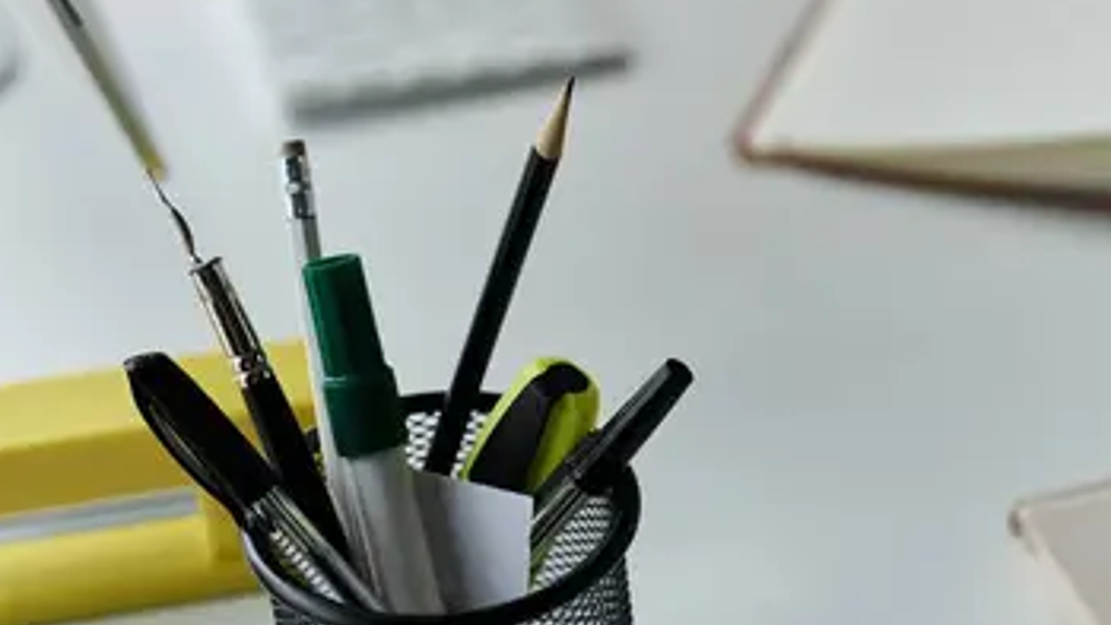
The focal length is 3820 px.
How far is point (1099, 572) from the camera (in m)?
0.90
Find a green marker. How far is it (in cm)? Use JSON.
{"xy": [369, 442], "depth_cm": 79.5}
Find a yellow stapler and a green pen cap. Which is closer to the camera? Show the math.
Yellow stapler: pixel (58, 502), depth ≈ 92.3 cm
Green pen cap: pixel (353, 360), depth ≈ 78.8 cm
Depths: 78.8 < 92.3
Closer to the camera: green pen cap
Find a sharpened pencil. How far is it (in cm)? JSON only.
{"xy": [499, 287], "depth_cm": 83.3}
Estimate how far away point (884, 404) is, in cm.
99.4
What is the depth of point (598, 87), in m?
1.14
